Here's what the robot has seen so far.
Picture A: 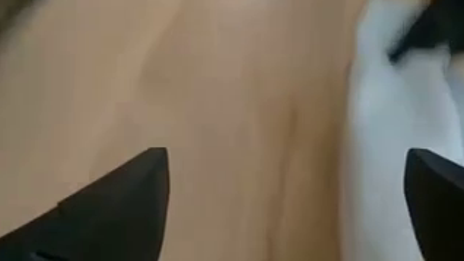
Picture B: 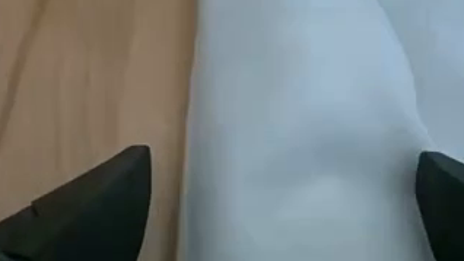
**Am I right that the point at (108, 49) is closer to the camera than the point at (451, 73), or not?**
yes

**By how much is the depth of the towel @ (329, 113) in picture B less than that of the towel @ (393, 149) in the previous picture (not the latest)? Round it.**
0.12 m

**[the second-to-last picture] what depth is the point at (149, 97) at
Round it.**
about 0.17 m

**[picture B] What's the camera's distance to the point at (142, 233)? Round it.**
about 0.10 m

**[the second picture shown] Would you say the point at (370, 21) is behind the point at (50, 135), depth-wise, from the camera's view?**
yes

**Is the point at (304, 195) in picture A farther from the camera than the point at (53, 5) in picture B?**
yes

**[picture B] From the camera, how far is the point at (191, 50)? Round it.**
about 0.13 m

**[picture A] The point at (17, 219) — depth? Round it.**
about 0.13 m

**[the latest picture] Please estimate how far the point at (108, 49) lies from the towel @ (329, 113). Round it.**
about 0.06 m

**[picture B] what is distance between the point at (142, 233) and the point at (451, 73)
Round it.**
about 0.11 m

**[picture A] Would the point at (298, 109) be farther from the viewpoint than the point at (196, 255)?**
yes

